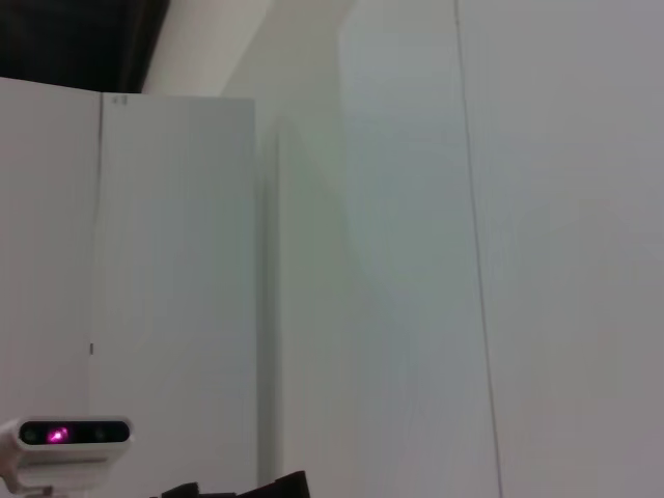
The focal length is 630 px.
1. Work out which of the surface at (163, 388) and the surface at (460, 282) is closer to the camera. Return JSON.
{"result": "surface at (460, 282)"}
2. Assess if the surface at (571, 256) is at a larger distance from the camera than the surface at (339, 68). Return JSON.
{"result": false}
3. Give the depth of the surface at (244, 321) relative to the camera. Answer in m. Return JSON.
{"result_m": 1.4}
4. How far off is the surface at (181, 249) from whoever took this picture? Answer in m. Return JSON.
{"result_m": 1.4}
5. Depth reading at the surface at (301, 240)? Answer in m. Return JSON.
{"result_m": 1.3}
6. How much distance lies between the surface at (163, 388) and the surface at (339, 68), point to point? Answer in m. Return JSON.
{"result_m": 0.7}
